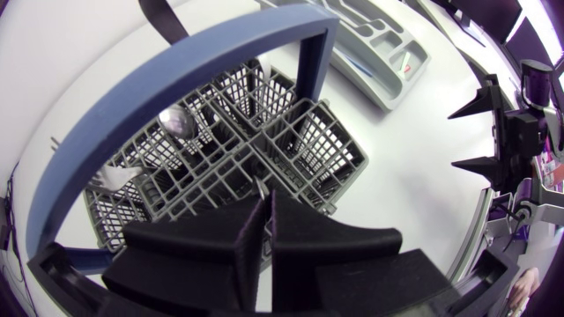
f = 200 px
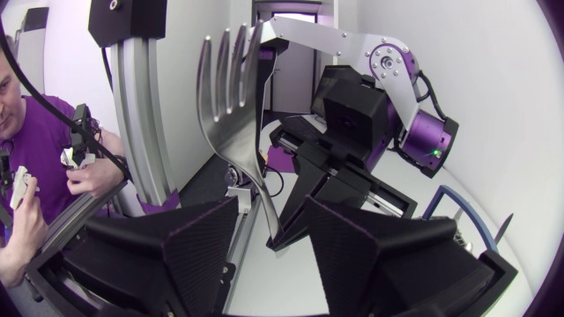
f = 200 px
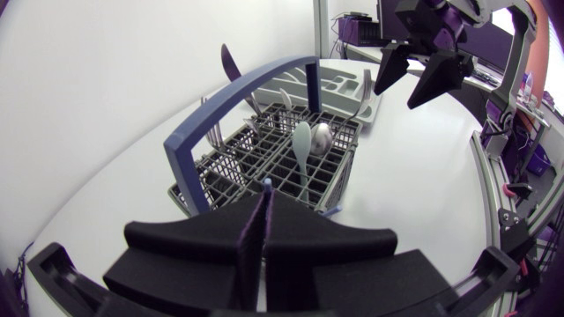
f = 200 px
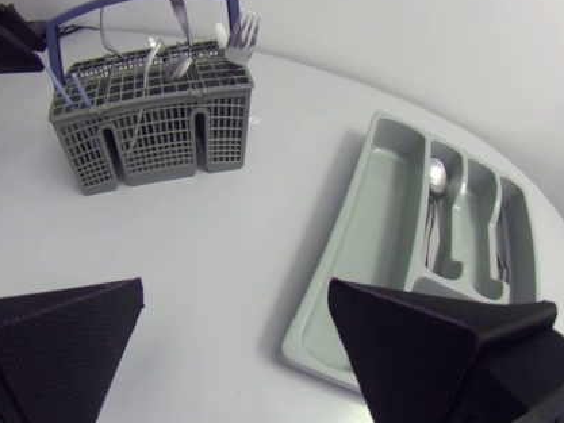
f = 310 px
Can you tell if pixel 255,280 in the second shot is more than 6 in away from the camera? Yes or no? Yes.
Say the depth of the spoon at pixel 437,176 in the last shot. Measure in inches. 15.8 in.
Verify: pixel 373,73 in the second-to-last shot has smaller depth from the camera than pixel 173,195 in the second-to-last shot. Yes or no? No.
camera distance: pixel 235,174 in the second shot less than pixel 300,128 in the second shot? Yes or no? Yes.
